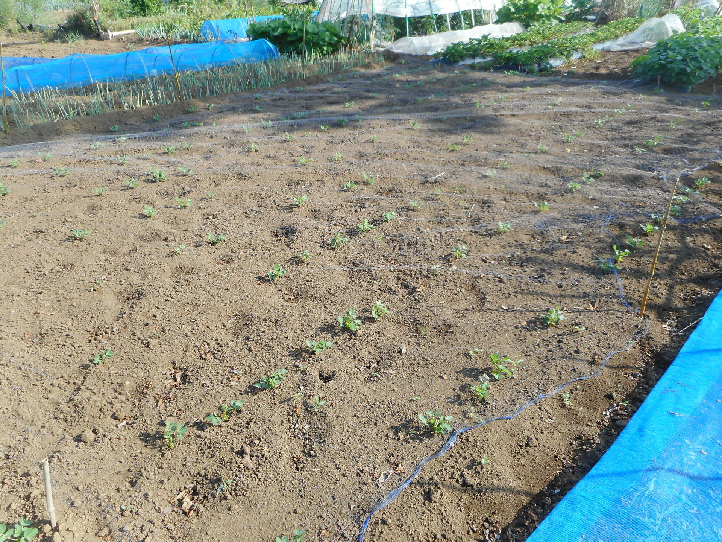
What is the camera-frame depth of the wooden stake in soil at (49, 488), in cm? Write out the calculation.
Edges: (44, 459), (53, 527)
Actual size across the view: about 23.6 cm
Size in pixels = sqrt((53 - 44)^2 + (527 - 459)^2) = 69 px
Focal length: about 440 px
Distance = focal length * actual size / size in pixels = 440 * 23.6 / 69 = 150.5 cm
